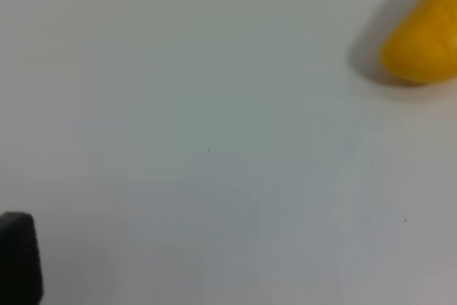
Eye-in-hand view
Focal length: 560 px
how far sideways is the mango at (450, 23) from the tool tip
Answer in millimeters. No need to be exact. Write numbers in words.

Right by one hundred thirty-four millimetres

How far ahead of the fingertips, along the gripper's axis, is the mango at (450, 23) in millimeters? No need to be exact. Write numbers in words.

Two hundred seventy-four millimetres

